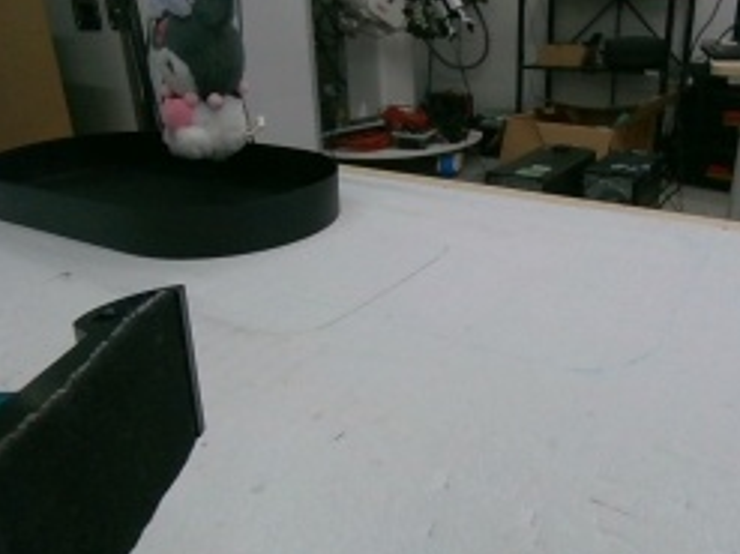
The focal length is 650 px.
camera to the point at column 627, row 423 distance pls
8.3 in
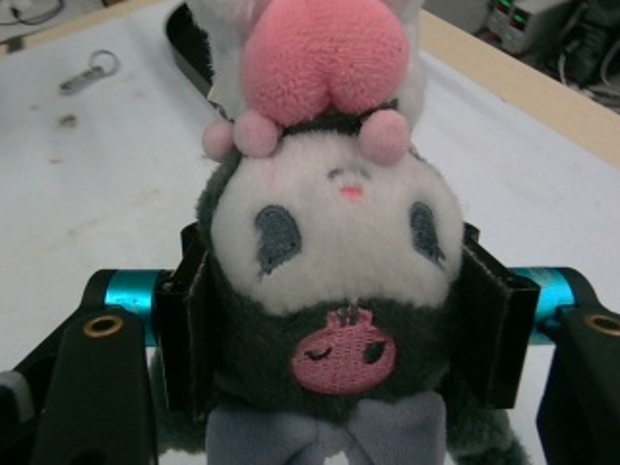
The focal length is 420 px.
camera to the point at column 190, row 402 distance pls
2.8 in
